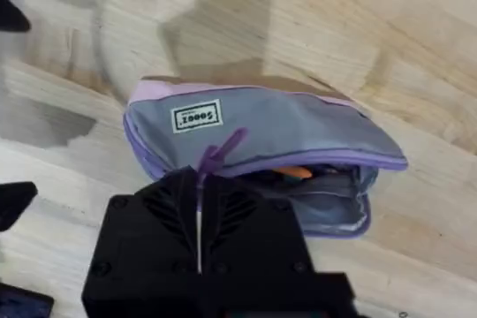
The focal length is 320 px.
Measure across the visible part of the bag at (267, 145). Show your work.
Actual span: about 22.0 cm
Endpoints: (132, 96), (372, 184)
Span in the image = sqrt((372 - 132)^2 + (184 - 96)^2) = 256 px
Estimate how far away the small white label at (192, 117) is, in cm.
24.8
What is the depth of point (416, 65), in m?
0.284
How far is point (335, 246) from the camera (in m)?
0.379
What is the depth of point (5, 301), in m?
0.407
